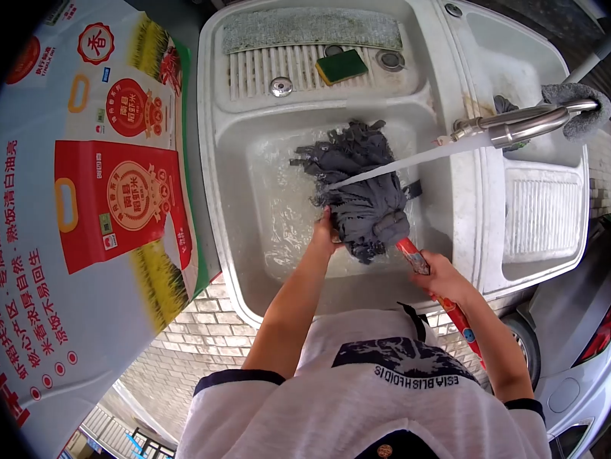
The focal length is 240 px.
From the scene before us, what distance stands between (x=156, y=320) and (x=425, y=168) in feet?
2.03

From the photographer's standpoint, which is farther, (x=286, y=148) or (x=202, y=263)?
(x=286, y=148)

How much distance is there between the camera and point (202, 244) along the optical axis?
1.361 ft

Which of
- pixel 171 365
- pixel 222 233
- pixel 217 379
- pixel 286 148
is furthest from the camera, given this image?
pixel 171 365

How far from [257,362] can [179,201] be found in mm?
276

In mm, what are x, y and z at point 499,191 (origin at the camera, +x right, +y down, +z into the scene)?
(418, -91, 380)

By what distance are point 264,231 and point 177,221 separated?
0.30 meters

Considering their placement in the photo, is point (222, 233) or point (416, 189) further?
point (416, 189)

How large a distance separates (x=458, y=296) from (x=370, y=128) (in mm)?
440

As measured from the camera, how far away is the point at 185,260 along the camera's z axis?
1.143ft

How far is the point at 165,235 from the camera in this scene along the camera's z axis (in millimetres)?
306

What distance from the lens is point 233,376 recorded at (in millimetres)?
216

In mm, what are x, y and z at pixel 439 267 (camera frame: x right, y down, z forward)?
(225, 63, 346)

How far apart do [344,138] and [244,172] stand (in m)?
0.26

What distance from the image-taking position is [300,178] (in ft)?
1.98

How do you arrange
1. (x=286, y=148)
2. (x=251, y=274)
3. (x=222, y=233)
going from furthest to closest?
(x=286, y=148)
(x=251, y=274)
(x=222, y=233)

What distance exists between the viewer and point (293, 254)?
0.62 m

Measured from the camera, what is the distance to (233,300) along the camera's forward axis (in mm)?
487

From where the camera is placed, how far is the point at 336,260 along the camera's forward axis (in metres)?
0.64

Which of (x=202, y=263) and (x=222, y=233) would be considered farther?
(x=222, y=233)

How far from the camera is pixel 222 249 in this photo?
0.46m

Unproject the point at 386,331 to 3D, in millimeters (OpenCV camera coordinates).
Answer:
(125, 159, 328)

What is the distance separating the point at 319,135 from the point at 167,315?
20.55 inches
